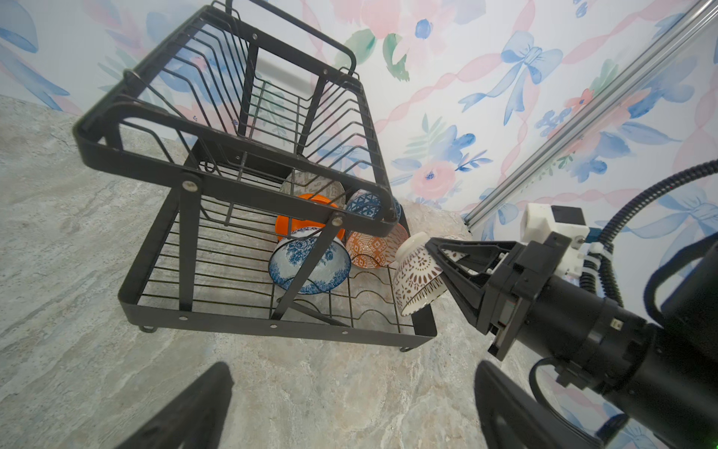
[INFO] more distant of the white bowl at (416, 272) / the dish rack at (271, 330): The dish rack
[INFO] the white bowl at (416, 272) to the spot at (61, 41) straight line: 0.574 meters
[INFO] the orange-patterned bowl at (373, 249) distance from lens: 0.509 meters
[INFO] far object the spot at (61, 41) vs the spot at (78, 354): The spot at (61, 41)
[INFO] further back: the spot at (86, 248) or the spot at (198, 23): The spot at (86, 248)
